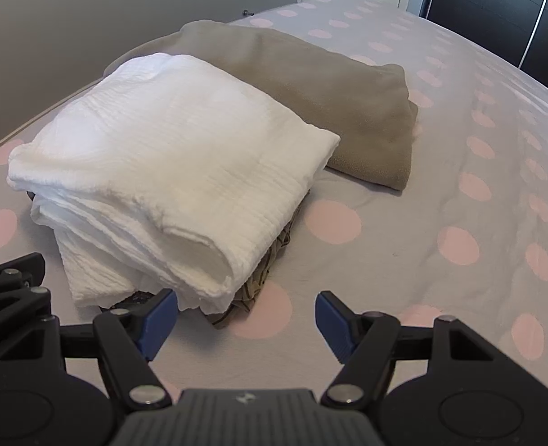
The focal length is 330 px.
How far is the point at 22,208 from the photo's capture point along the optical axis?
386 millimetres

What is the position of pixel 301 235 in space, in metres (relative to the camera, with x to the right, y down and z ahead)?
(0.033, 0.015, 0.410)

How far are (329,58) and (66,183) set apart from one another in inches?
19.03

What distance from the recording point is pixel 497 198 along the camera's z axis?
0.512 m

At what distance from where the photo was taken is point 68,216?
263mm

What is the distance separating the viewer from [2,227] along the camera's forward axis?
364mm

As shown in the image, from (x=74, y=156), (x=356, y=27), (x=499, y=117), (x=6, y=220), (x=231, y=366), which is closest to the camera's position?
(x=74, y=156)

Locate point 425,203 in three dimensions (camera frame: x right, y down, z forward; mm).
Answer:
(229, -28, 472)

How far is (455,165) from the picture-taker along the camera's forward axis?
0.547 meters

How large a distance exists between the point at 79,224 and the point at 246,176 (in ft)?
0.507

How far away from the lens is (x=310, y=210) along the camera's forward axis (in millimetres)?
435

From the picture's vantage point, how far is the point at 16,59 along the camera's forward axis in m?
0.927

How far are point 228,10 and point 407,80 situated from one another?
59.87 inches

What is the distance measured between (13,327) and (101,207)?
0.627ft

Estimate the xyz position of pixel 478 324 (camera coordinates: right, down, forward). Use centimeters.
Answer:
(26.3, 12.9, 36.0)

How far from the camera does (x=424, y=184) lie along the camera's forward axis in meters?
0.499

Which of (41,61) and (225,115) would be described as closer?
(225,115)

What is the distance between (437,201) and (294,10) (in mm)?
872

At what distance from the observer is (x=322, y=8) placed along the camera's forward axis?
3.408 ft

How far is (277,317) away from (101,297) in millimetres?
180

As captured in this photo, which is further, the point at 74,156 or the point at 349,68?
the point at 349,68

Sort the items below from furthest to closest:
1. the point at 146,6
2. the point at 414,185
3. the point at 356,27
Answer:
the point at 146,6 → the point at 356,27 → the point at 414,185

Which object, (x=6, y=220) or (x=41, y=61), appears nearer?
(x=6, y=220)
